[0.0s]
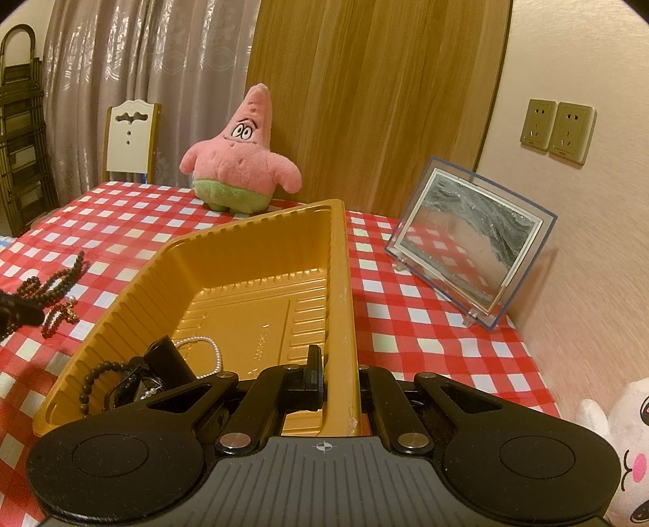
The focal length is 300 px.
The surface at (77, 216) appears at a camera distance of 0.428 m.
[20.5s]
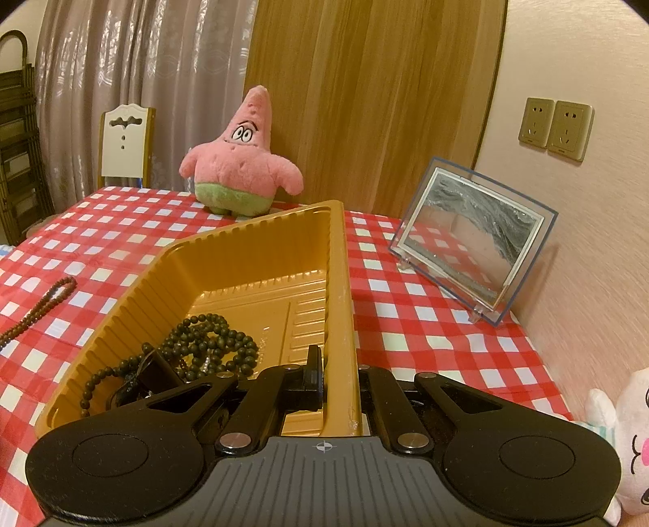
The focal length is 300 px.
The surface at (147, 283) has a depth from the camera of 0.242 m.
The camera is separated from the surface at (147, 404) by 0.064 m.
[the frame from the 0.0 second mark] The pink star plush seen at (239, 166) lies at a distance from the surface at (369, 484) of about 0.499 m.
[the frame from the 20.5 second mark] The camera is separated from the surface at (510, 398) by 0.260 m.
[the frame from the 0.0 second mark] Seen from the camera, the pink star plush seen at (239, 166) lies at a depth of 0.465 m.
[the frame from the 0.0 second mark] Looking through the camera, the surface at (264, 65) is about 0.470 m away.
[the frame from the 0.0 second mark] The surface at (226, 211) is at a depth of 0.534 m.
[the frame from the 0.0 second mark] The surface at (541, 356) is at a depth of 0.310 m.
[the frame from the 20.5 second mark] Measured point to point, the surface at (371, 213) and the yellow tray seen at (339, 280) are 0.511 m apart.
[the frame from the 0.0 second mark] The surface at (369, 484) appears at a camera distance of 0.044 m.
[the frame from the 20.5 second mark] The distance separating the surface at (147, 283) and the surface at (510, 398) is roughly 0.379 m.
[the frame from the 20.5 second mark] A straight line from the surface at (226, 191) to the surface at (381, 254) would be 0.280 m long.
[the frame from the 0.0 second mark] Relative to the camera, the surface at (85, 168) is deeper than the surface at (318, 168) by 0.739 m.
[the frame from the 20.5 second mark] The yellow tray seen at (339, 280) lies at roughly 0.156 m from the camera.
